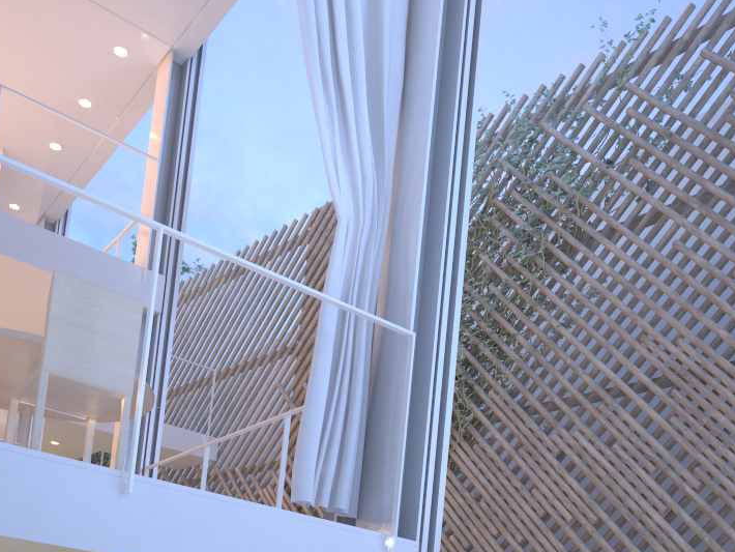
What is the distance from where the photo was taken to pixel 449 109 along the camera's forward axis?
99.9 inches

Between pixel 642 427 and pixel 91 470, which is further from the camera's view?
pixel 642 427

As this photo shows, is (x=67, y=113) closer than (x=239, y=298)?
Yes

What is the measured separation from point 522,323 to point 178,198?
1.72 metres

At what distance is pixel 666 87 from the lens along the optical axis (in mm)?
4430

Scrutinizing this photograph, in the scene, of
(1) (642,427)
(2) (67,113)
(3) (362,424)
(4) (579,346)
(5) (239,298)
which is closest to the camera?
(3) (362,424)

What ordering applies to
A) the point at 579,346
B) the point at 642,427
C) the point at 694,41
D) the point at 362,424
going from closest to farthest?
1. the point at 362,424
2. the point at 642,427
3. the point at 579,346
4. the point at 694,41

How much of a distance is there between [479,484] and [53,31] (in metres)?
2.74

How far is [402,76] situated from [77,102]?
8.77ft

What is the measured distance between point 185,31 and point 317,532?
9.69 feet

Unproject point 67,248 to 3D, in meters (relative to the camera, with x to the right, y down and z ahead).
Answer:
(-1.21, -0.10, 3.74)

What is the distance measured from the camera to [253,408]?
235 inches

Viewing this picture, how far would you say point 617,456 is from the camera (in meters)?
3.70

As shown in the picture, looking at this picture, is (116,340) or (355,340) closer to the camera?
(116,340)

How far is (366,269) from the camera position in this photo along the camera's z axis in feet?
7.62

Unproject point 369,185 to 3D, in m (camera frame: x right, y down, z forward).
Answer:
(0.00, -0.21, 2.41)

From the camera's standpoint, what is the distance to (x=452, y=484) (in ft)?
14.5

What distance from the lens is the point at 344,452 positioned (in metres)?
2.09

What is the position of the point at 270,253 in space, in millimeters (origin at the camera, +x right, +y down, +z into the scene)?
(-678, -138, 6479)

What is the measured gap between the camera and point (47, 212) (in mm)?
5721

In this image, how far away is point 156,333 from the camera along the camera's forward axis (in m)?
3.86

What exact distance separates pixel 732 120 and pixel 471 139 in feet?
6.33

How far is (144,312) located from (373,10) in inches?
69.8
